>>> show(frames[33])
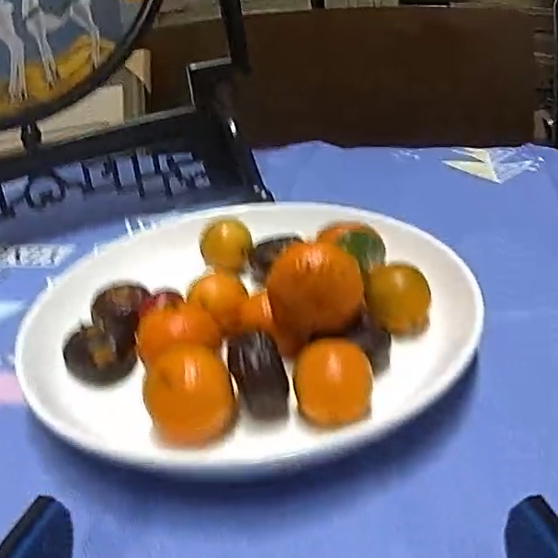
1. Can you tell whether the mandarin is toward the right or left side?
left
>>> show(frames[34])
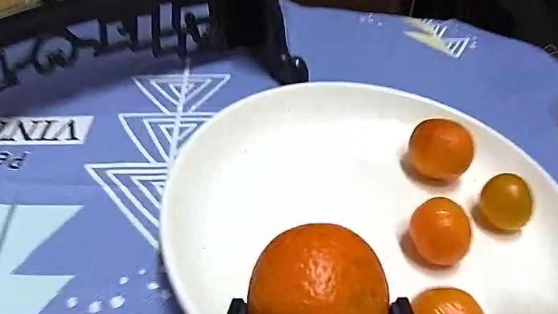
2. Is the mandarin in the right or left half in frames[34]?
right
